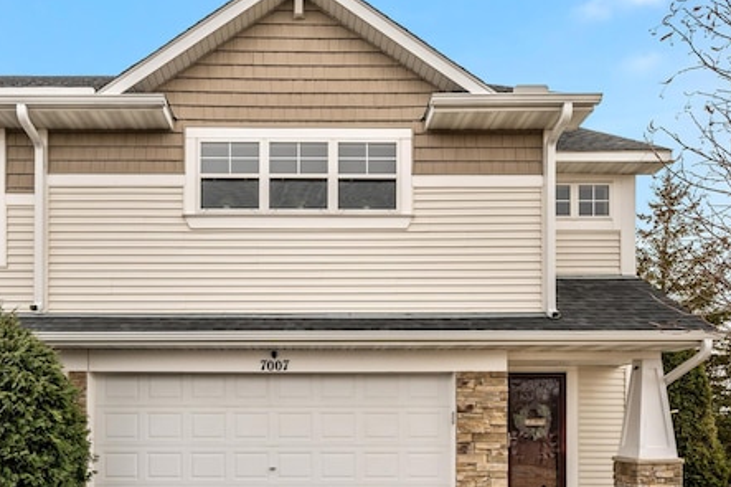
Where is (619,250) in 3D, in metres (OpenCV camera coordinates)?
(4.00, 0.11, 11.72)

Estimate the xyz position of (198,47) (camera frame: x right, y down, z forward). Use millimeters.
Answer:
(-2261, -2662, 9627)

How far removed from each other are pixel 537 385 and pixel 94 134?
294 inches

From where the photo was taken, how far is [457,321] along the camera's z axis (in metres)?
9.45

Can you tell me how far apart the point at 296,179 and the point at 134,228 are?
2.29 m

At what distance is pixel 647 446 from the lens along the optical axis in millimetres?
9720

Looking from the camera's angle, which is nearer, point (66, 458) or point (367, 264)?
point (66, 458)

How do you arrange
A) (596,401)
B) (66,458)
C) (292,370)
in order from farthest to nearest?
(596,401) → (292,370) → (66,458)

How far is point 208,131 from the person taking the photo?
970 centimetres

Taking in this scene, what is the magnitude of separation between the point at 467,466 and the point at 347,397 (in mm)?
1756

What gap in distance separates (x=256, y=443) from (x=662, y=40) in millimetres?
6888

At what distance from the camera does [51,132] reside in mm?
9456

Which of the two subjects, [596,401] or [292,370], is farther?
[596,401]

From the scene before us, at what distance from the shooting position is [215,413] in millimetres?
9220

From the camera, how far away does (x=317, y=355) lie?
9208mm

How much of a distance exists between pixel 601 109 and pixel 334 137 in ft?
11.8

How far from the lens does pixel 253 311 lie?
951 cm

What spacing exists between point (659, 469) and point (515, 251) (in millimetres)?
3378

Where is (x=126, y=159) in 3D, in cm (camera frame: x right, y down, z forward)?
(-326, -115, 955)

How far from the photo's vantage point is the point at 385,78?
32.9 feet

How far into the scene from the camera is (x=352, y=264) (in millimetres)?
9679

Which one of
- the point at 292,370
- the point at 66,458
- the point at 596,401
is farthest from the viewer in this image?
the point at 596,401

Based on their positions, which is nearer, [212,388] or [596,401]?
[212,388]
